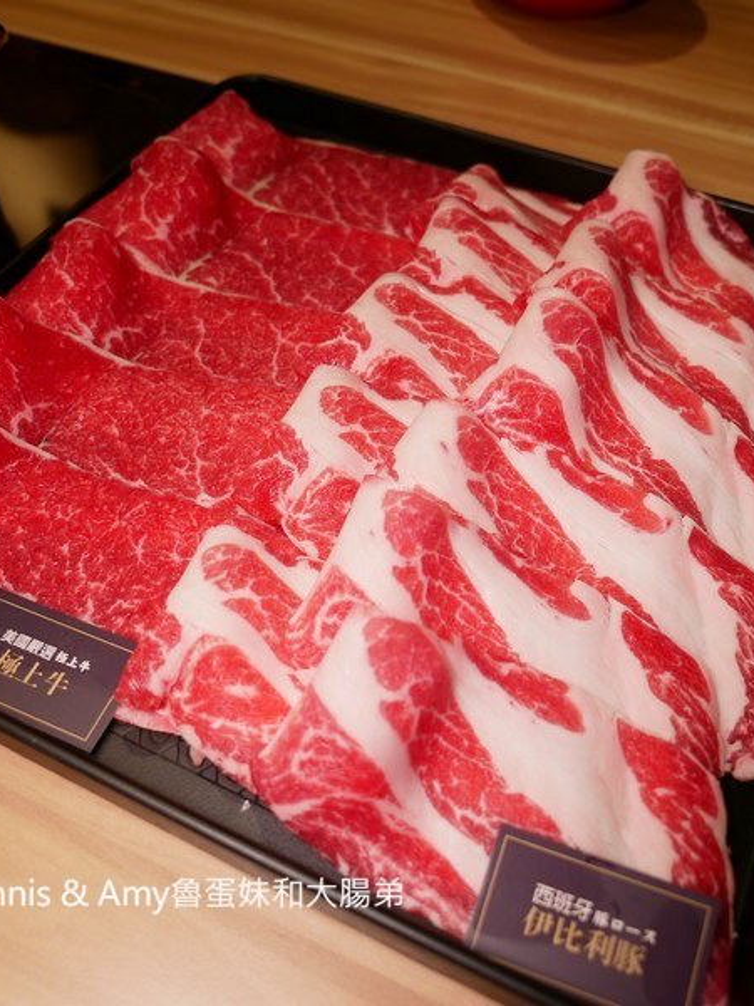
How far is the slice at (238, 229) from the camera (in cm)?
46.1
